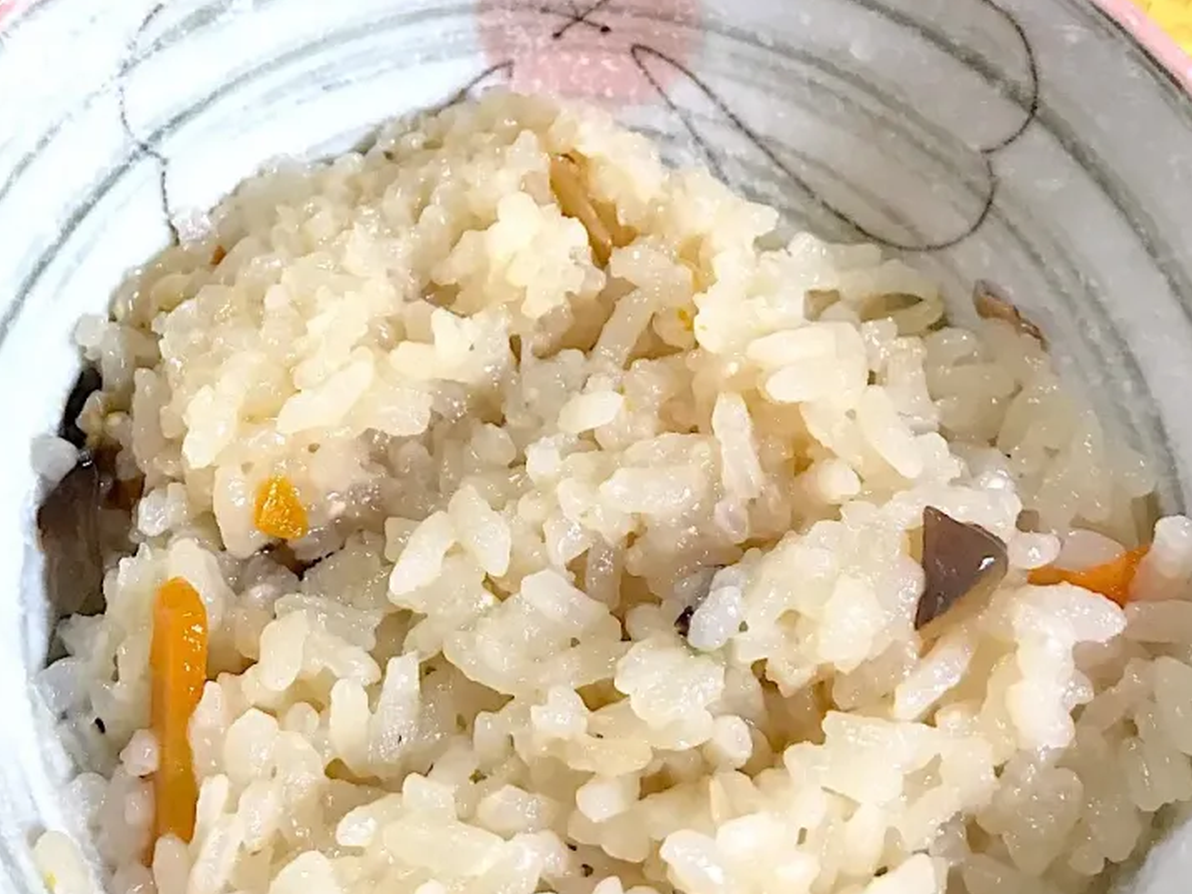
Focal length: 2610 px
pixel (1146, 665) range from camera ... 19.3 centimeters.
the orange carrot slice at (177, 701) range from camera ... 19.5 centimeters.
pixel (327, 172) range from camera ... 22.4 centimeters.
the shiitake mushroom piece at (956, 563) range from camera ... 19.4 centimeters.
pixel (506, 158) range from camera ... 21.6 centimeters.
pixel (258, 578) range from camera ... 20.5 centimeters.
